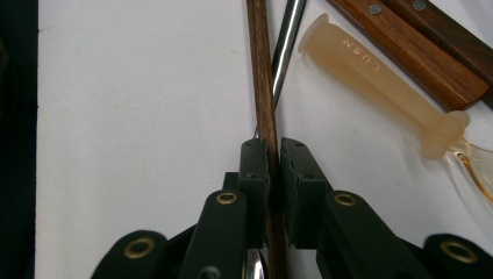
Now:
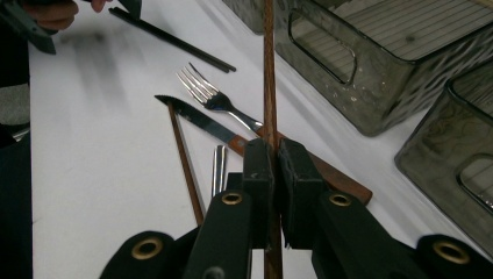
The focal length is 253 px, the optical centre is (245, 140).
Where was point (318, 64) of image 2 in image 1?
out of view
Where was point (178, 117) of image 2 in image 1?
out of view
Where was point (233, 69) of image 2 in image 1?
out of view
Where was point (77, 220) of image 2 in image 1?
[91, 37]
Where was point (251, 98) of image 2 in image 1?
out of view
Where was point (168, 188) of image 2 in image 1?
[216, 23]
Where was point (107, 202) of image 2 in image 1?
[132, 24]
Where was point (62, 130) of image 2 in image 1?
out of view
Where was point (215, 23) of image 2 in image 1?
out of view
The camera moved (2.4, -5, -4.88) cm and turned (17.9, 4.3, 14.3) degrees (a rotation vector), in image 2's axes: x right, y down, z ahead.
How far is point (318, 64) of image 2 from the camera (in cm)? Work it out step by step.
In image 1: out of view, so can't triangulate
Depth ≈ 21.7 cm
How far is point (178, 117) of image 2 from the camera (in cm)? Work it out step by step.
In image 1: out of view, so can't triangulate
Depth ≈ 23.8 cm
